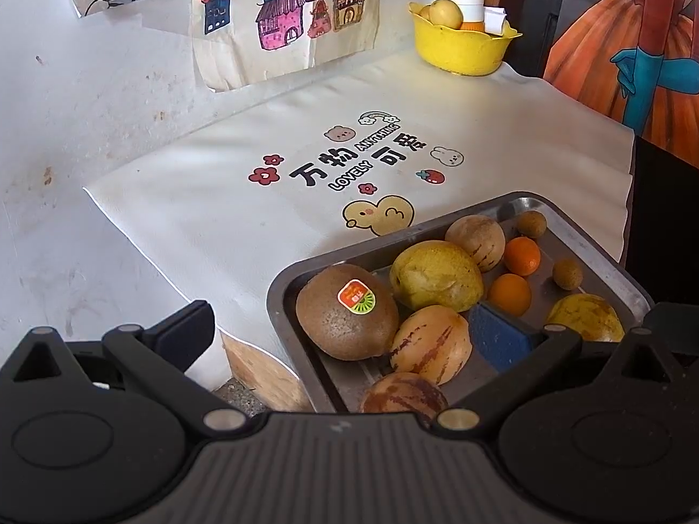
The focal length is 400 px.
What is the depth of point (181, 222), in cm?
34.5
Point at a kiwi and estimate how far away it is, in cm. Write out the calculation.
Location: (359, 333)
Opposite edges: (328, 267), (366, 359)
Size in pixels = sqrt((366 - 328)^2 + (359 - 267)^2) = 100 px
Actual size ≈ 6.1 cm
Distance from the camera = focal length * actual size / size in pixels = 400 * 6.1 / 100 = 24.4 cm
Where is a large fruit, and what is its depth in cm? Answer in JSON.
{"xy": [432, 345], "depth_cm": 22.1}
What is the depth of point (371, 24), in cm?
64.0
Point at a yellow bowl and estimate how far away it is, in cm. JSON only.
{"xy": [464, 51], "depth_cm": 62.7}
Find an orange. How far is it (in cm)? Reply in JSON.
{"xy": [509, 292], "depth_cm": 27.4}
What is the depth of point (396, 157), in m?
0.46
